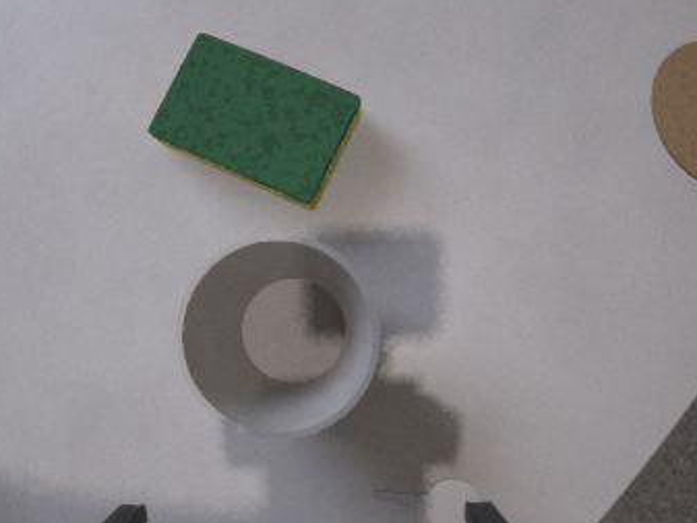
1. The key at (437, 501) — depth?
roughly 33.6 cm
2. What is the true 3D distance from the key at (437, 501) to the sponge at (257, 120)?
roughly 21.7 cm
3. What's the distance from my viewpoint to the sponge at (257, 120)?
roughly 32.6 cm
4. Say how far pixel (435, 462) is from pixel (667, 249).
roughly 17.5 cm
5. How far apart are pixel (522, 418) and pixel (65, 383) in real space, point to point?
roughly 25.2 cm
6. Range to pixel (435, 462)?
roughly 34.1 cm
7. At what distance from the camera does pixel (65, 383) appear?
roughly 34.7 cm
